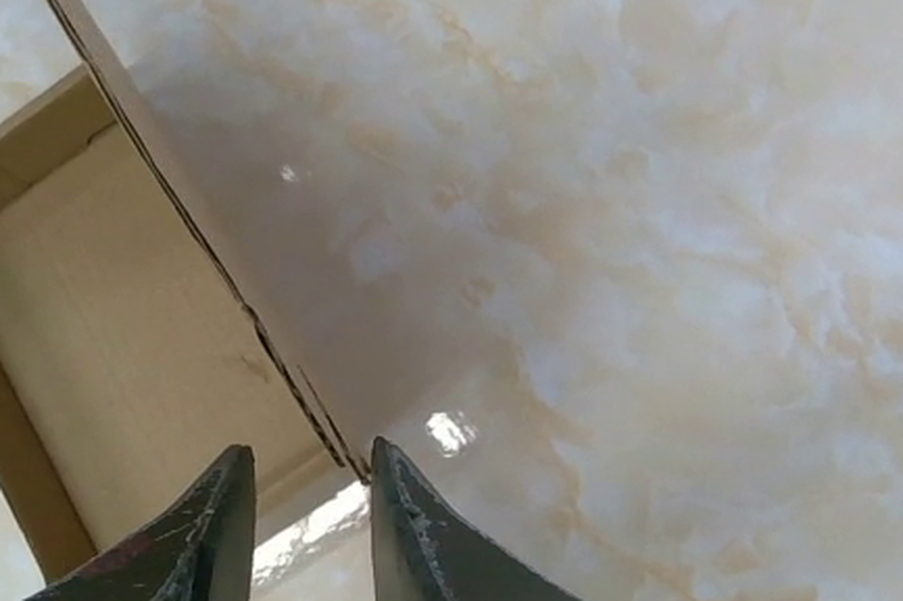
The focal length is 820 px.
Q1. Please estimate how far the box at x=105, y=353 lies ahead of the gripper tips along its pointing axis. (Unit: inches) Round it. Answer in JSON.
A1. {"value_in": 3}

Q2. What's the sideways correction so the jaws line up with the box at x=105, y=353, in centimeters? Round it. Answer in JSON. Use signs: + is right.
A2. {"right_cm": -6}

